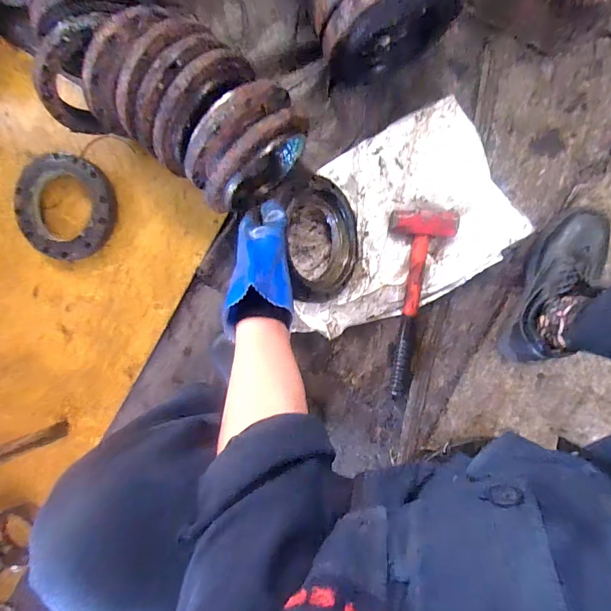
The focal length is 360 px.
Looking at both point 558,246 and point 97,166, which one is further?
point 97,166

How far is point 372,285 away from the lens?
63.6 cm

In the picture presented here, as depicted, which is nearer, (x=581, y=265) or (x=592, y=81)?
(x=581, y=265)

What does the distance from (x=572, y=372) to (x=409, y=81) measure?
1.861 ft

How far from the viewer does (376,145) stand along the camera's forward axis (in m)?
0.601

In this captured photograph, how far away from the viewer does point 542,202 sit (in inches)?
24.32

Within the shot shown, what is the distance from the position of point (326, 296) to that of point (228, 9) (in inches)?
21.82

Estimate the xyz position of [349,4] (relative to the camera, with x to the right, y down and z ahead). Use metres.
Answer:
(0.057, -0.390, 0.474)

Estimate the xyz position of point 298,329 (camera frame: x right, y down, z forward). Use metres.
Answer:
(-0.015, 0.045, 0.673)

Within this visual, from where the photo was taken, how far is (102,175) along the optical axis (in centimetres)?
68.2

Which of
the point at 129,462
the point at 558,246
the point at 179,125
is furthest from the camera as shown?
the point at 558,246

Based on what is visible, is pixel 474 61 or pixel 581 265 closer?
pixel 581 265

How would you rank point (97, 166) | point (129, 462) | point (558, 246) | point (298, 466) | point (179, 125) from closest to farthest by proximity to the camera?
point (298, 466)
point (129, 462)
point (179, 125)
point (558, 246)
point (97, 166)

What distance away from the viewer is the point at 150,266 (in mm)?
705

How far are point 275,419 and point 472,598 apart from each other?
17.3 centimetres

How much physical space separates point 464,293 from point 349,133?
35.3 centimetres

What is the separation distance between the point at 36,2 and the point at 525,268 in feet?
2.795

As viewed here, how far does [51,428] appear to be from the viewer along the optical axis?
738mm

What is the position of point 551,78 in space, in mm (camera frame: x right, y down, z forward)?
(405, -373, 607)

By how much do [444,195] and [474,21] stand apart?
0.283 metres

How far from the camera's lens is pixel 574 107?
1.988 ft

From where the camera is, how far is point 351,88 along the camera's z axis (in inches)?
24.43

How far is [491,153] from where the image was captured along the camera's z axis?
62.8 cm
